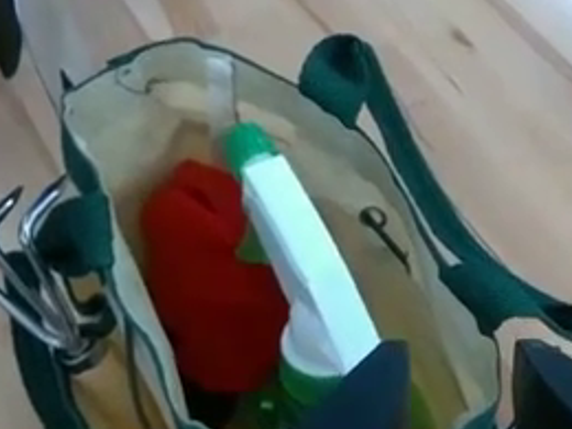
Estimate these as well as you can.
Between the point at (93, 368) and the green-and-white spray bottle near (302, 293), what's the distance in millimeters? Return JSON. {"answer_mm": 88}
For this image, is the camera closer to the point at (456, 295) or not, when compared with the point at (93, 368)? Return JSON. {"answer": true}
Tell me the distance between the camera and the green-and-white spray bottle near (302, 293). [millimeters] Return JSON. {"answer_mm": 215}
Camera distance of the point at (471, 12) in millimeters? Return JSON. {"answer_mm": 481}
distance camera the point at (509, 9)
[millimeters] Return JSON. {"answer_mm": 479}
